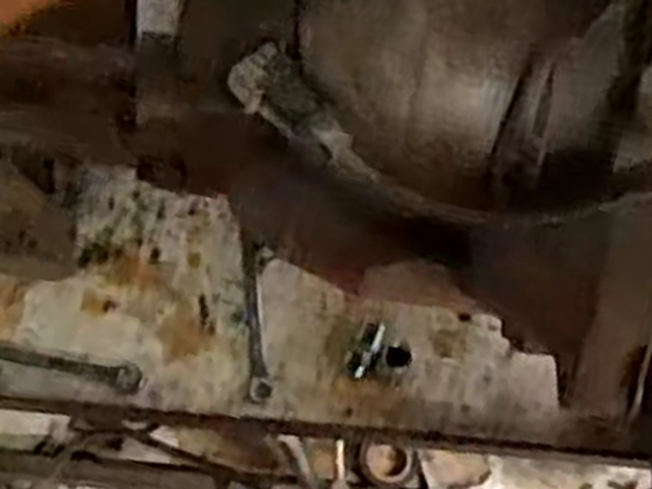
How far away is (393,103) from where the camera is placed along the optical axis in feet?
1.281

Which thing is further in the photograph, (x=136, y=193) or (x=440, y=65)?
(x=136, y=193)

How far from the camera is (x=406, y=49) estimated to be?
385 mm

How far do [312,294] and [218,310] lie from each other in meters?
0.066

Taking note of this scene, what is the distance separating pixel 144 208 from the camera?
0.751 meters

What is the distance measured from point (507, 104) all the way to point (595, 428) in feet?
1.278

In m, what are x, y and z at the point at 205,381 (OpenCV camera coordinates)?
(-0.082, 0.093, 0.717)

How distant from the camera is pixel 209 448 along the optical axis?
1164 millimetres

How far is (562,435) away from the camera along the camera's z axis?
2.361ft

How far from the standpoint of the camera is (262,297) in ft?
2.412

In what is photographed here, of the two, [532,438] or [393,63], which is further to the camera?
[532,438]

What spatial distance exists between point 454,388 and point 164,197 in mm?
241

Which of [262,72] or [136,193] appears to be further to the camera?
[136,193]

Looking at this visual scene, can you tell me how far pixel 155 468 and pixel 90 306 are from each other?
1.688 feet

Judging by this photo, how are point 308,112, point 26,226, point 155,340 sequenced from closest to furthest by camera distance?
point 308,112 → point 26,226 → point 155,340

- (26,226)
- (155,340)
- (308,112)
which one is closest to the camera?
(308,112)

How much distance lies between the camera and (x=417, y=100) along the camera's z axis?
389 millimetres

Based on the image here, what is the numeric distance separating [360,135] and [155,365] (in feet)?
1.189

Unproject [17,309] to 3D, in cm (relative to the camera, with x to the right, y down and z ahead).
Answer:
(-21.4, 4.6, 71.7)

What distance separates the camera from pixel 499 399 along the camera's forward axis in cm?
72.9

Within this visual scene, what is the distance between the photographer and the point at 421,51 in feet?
1.259

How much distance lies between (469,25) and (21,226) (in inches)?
9.20

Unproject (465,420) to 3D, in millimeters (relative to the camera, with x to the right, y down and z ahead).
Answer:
(91, 117, 729)
